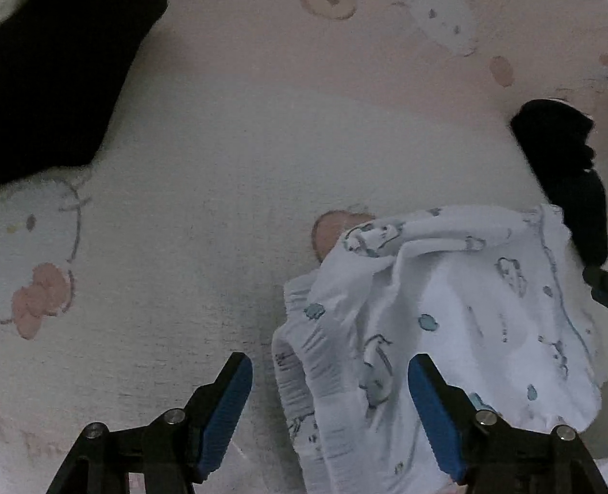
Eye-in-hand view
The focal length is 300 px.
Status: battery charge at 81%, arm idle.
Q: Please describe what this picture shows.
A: A robot gripper's two jaws are positioned over a crumpled white printed garment on a pale pink and white surface decorated with cartoon cats, with black fabric items at the upper left and right.
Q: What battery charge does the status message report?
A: 81%
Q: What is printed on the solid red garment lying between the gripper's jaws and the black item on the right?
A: The garment there is not solid red; it is white with small printed figures and bluish-grey spots.
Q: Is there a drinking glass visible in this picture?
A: No, there is not.
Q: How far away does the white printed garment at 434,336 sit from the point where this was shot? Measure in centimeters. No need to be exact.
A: Approx. 14 cm.
